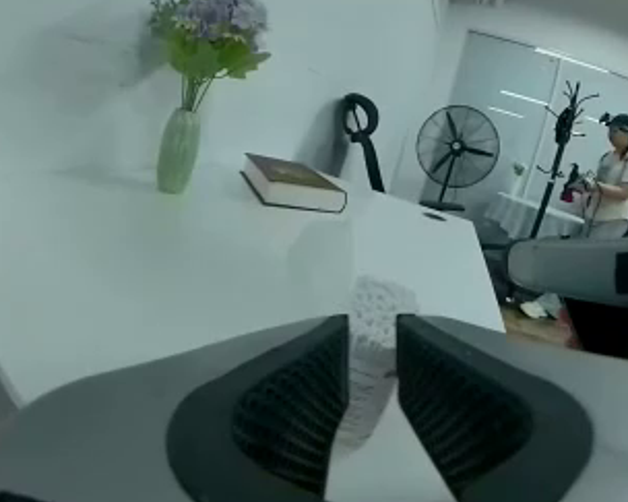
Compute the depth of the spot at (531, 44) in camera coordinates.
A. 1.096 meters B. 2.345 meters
B
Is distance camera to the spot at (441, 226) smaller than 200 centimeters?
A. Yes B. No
A
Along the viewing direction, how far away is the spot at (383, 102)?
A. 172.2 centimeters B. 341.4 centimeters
A
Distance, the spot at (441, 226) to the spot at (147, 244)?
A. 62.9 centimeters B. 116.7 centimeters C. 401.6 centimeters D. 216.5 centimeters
A
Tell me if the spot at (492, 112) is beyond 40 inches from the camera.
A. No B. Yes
B
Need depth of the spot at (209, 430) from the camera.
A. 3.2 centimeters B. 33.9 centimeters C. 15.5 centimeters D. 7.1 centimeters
D
